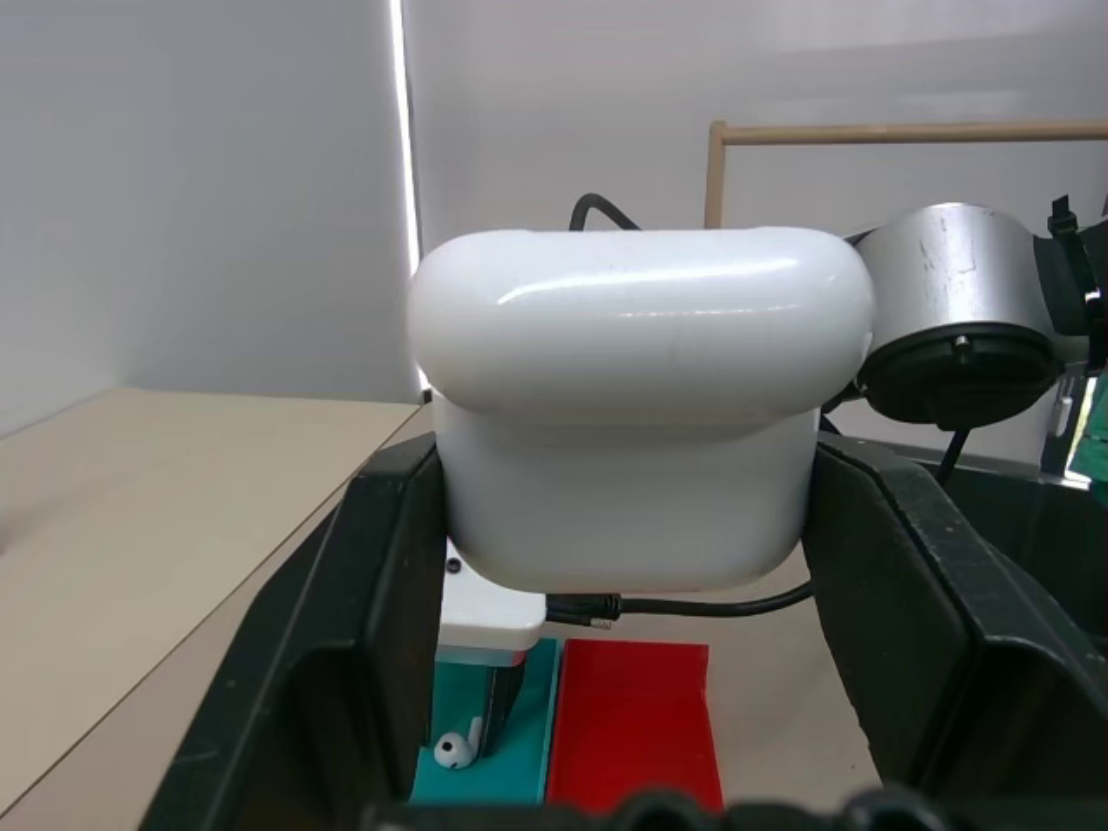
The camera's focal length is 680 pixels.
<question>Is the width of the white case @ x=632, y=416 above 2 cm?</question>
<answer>yep</answer>
